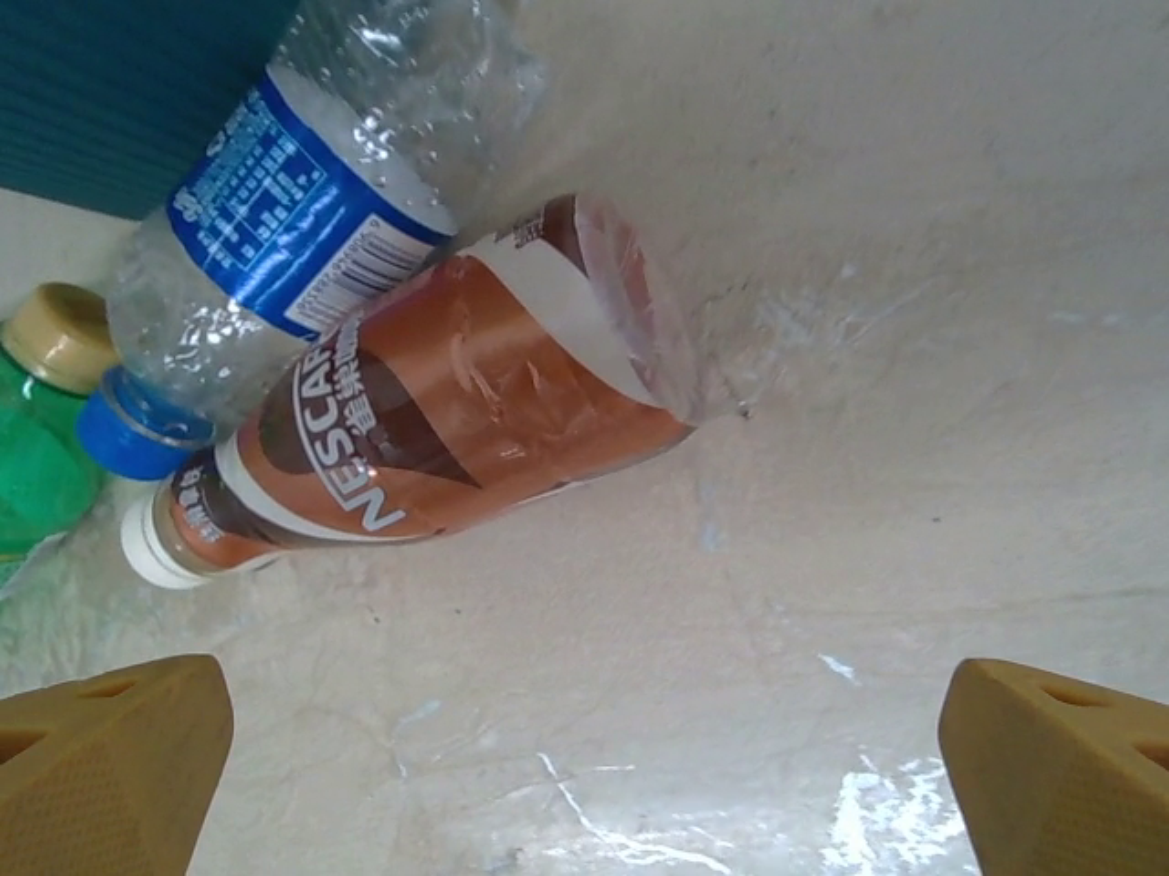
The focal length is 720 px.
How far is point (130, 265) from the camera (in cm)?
17.3
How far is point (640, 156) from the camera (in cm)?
19.2
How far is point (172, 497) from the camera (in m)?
0.188
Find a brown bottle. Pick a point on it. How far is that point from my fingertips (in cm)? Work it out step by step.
Where the fingertips would meet: pixel (585, 692), depth: about 9.4 cm
Brown bottle: pixel (457, 411), depth: about 13.9 cm
Forward = object depth - fingertip depth = 13.9 - 9.4 = 4.5 cm
Right of the fingertips: about -2.4 cm
Down from the fingertips: about -3.8 cm
Total distance = sqrt(forward^2 + right^2 + down^2) = sqrt(4.5^2 + (-2.4)^2 + (-3.8)^2) = 6.4 cm
